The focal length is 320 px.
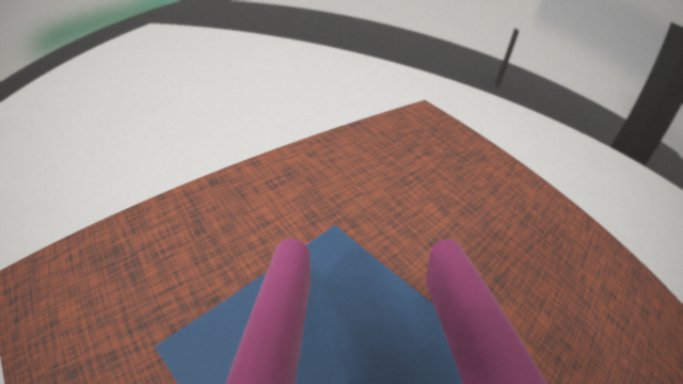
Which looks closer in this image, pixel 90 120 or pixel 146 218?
pixel 146 218

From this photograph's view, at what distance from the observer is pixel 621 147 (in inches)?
72.48

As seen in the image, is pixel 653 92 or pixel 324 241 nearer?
pixel 324 241

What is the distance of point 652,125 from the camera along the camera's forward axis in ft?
4.972

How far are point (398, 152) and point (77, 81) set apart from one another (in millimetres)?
363

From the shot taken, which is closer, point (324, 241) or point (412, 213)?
point (324, 241)

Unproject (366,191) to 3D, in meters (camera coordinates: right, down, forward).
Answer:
(0.015, 0.000, 0.189)

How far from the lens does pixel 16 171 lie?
0.516ft

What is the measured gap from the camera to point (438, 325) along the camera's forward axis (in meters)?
0.127

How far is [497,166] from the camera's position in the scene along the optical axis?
229 millimetres

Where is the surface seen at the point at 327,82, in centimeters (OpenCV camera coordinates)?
(-1.4, -10.6, 29.7)

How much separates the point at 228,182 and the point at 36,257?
0.414 ft

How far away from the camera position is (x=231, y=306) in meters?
0.122

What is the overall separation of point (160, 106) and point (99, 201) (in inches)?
4.48

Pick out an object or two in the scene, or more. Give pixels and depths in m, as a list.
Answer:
- tile [339,330]: 0.122 m

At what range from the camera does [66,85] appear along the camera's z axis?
0.845ft

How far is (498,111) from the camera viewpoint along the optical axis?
313 millimetres

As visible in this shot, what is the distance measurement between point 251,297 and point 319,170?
94mm
